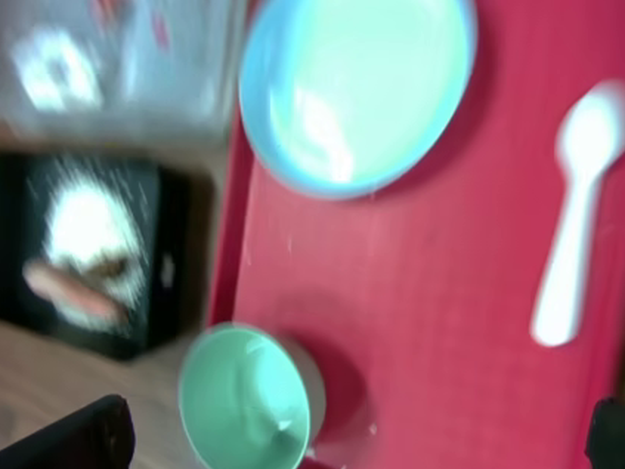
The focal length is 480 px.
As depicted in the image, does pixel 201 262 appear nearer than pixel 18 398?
Yes

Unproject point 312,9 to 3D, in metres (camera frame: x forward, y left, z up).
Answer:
(0.381, -0.001, 0.177)

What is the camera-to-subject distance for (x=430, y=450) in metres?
0.328

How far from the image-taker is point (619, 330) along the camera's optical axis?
0.890ft

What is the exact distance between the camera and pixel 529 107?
0.301m

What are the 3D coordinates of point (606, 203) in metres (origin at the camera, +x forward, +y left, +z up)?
(0.274, -0.179, 0.019)

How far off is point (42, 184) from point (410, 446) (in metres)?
0.483

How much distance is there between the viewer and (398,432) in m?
0.341

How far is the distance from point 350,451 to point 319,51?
311mm

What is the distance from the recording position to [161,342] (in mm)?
439

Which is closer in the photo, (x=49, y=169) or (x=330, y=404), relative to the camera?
(x=330, y=404)

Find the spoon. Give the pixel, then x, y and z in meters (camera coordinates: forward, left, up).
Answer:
(575, 215), at (0.277, -0.160, 0.012)

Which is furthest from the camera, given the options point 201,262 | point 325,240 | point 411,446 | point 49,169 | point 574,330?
point 49,169

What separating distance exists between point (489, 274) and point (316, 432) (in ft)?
0.548

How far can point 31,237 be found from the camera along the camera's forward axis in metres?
0.574

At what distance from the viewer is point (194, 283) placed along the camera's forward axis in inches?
17.59

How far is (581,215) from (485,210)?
6.0 centimetres

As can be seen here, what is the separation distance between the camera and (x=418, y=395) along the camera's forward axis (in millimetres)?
333
